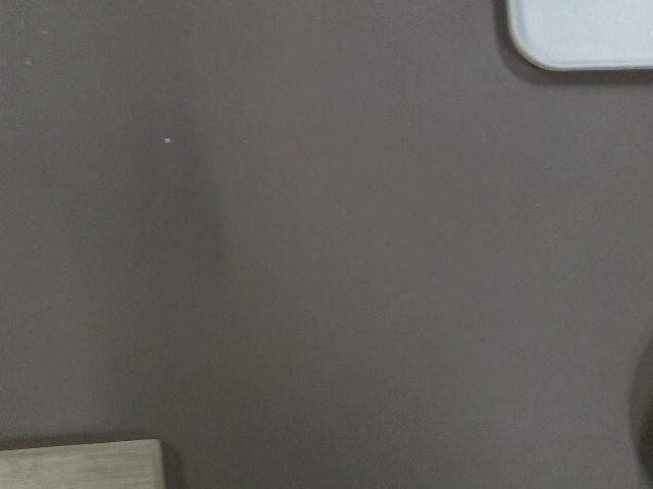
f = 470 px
If you measured straight from the point at (43, 253) to the point at (234, 220) with a ruler, what would you get?
A: 13.8 cm
B: 24.4 cm
A

More than 70 cm between the camera and the point at (234, 220)?
A: No
B: Yes
A

What is the distance between the point at (623, 277) and the point at (83, 94), measured point to point?
A: 10.9 cm
B: 26.6 cm
C: 17.0 cm
D: 41.5 cm
D

Find the depth of the point at (508, 21).
A: 150.2 cm
B: 17.0 cm
C: 35.2 cm
D: 72.7 cm
C

